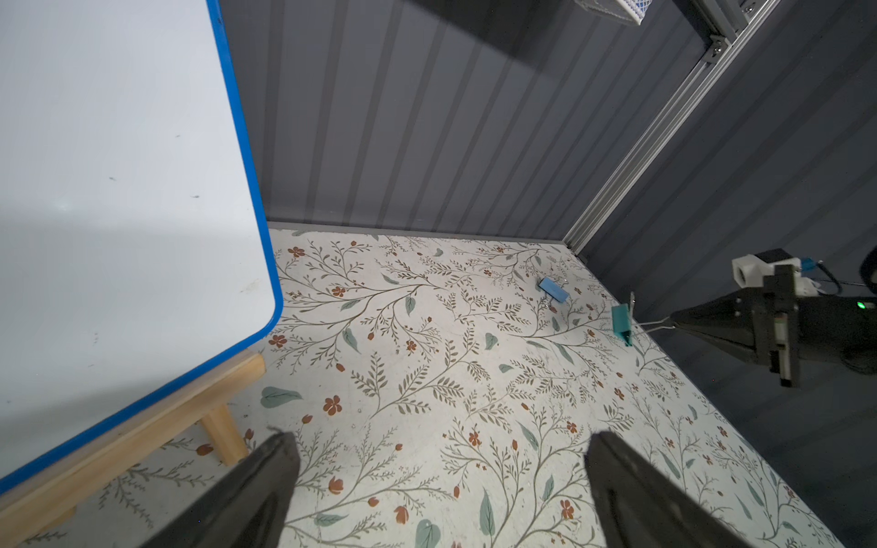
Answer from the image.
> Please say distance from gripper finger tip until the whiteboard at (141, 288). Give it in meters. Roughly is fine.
0.16 m.
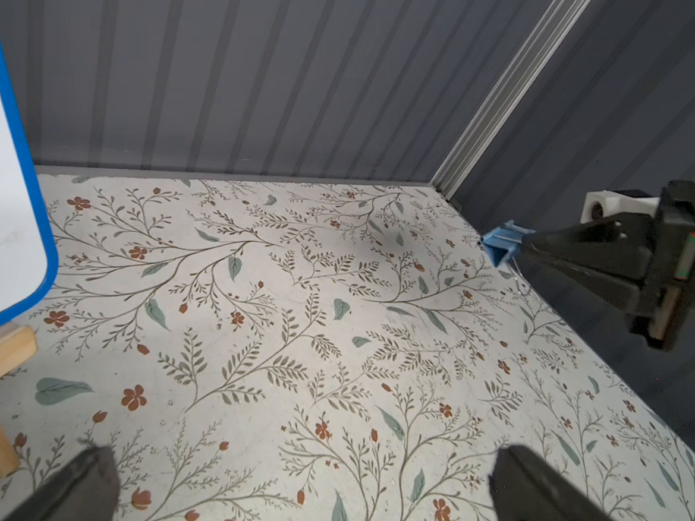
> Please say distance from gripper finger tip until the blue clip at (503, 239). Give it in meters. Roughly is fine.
0.31 m.
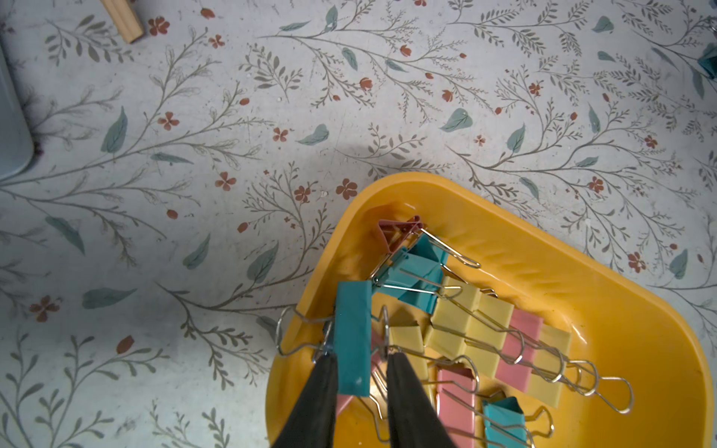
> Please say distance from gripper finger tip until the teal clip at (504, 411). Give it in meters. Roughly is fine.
0.15 m.
